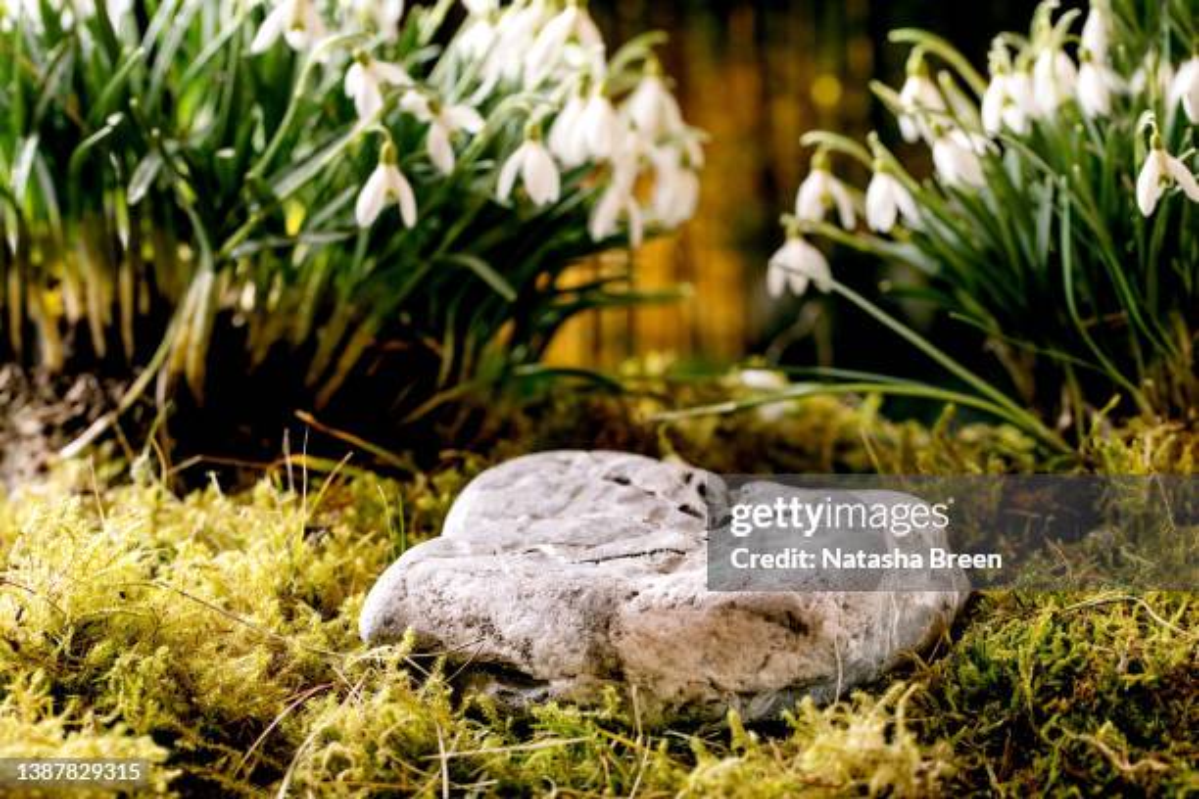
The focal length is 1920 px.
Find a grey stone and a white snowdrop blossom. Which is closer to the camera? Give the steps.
Grey stone: pixel (625, 594), depth ≈ 47.9 cm
White snowdrop blossom: pixel (386, 190), depth ≈ 57.0 cm
Comparison: 47.9 < 57.0
Answer: grey stone
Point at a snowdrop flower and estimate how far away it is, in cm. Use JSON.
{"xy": [917, 100], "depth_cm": 60.3}
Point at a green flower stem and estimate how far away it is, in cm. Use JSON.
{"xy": [953, 367], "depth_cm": 60.6}
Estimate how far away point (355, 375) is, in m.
0.637
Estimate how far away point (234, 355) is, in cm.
62.8
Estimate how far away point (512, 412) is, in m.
0.670
